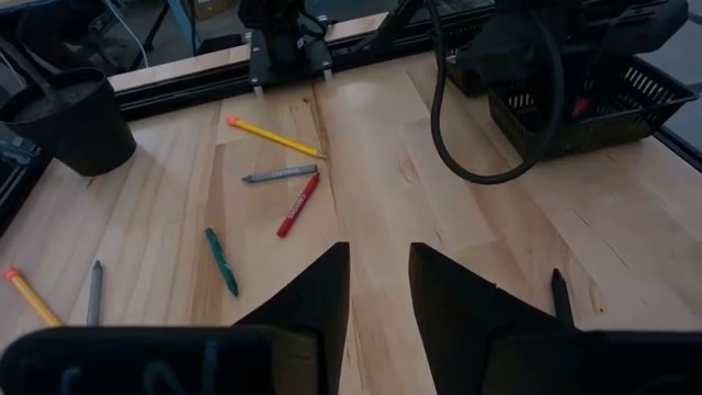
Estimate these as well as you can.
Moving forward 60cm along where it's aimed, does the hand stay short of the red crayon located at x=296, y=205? no
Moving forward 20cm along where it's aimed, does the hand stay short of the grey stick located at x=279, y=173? yes
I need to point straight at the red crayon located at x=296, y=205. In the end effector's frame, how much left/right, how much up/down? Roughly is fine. left: 7cm, then down: 7cm
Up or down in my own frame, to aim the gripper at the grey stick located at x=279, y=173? down
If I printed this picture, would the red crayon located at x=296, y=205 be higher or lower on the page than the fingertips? higher
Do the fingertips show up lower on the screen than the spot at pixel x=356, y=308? no
